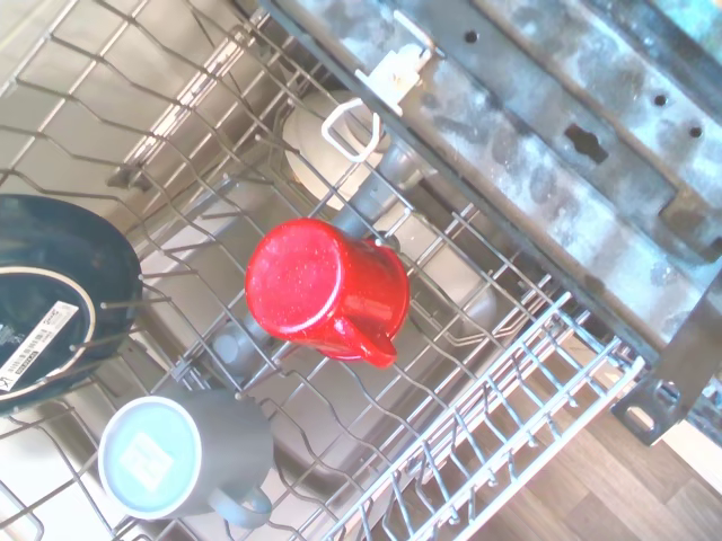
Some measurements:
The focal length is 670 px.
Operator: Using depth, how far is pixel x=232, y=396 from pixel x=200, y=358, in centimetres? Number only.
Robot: 5.5
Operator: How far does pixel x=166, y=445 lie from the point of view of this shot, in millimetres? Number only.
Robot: 438
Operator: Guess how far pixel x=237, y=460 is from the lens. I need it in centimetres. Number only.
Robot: 46.4
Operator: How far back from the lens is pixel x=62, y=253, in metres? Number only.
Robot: 0.460
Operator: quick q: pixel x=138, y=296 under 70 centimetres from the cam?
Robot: Yes
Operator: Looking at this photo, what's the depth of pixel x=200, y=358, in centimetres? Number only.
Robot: 54.7
